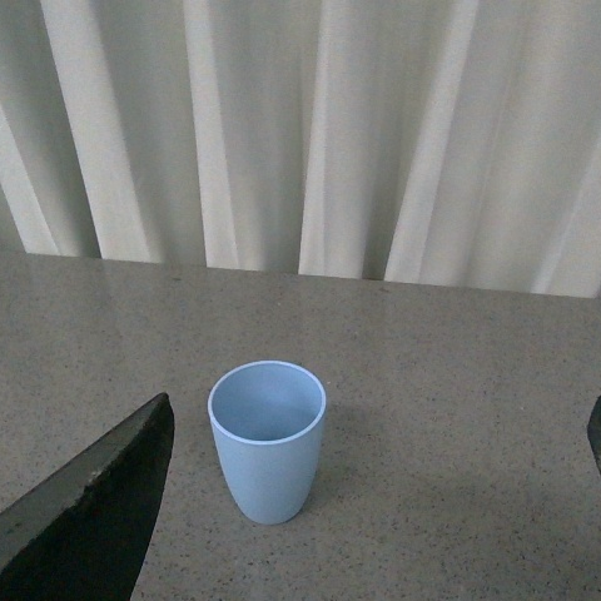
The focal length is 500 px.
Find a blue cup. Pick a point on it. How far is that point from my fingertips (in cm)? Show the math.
Where the fingertips would meet: at (373, 413), depth: about 10.2 cm
Blue cup: at (264, 403), depth: about 38.3 cm
Forward = object depth - fingertip depth = 38.3 - 10.2 = 28.1 cm
Right of the fingertips: about -5.9 cm
Down from the fingertips: about 5.2 cm
Total distance = sqrt(forward^2 + right^2 + down^2) = sqrt(28.1^2 + (-5.9)^2 + 5.2^2) = 29.2 cm
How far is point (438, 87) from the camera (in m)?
0.515
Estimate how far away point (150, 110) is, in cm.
61.2
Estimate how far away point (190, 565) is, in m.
0.340
